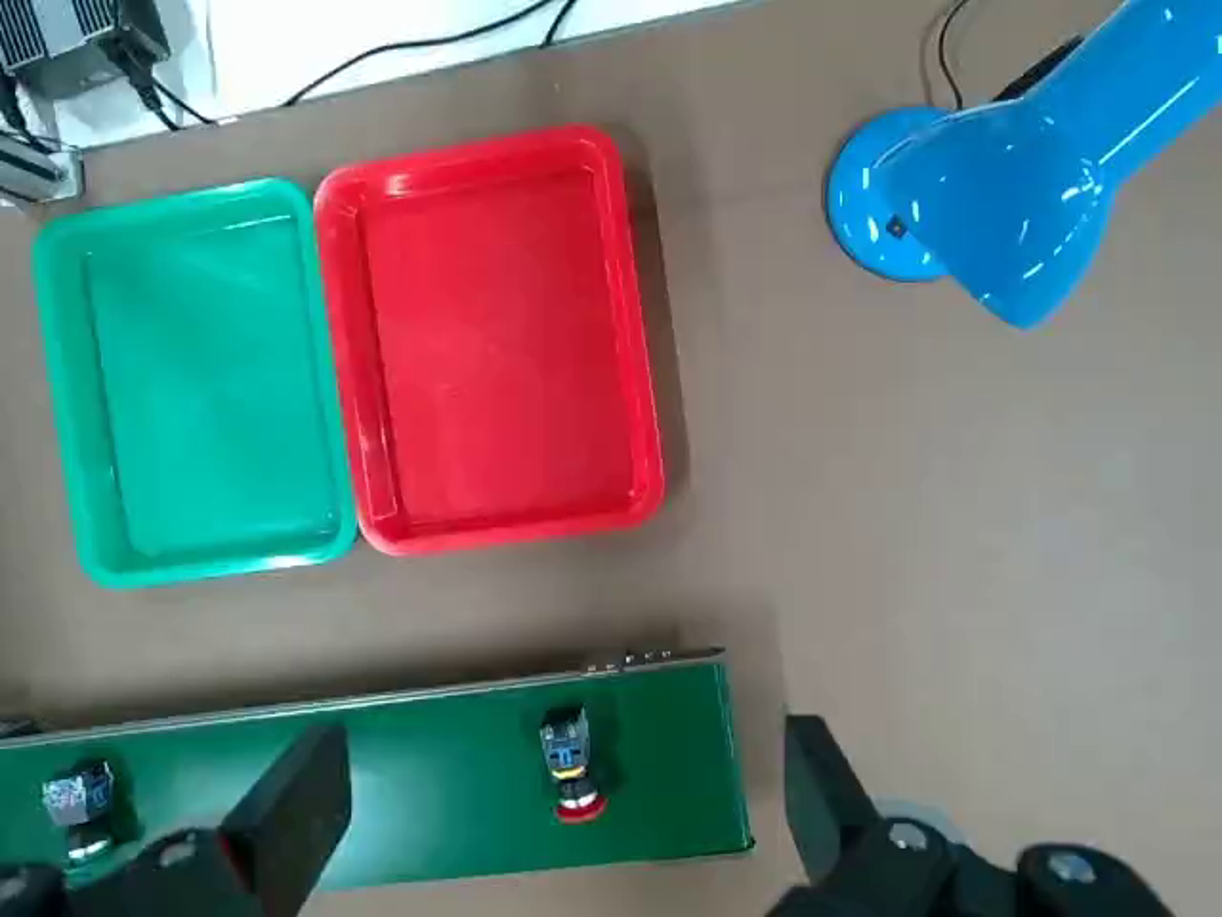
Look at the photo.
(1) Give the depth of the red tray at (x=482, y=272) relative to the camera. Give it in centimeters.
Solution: around 63.9 centimeters
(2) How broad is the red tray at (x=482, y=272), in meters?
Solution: around 0.258 meters
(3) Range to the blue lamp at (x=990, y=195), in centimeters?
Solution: around 31.3 centimeters
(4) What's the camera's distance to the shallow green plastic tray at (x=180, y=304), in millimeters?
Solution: around 666 millimeters
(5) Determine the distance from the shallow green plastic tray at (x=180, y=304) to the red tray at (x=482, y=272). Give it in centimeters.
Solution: around 28.1 centimeters
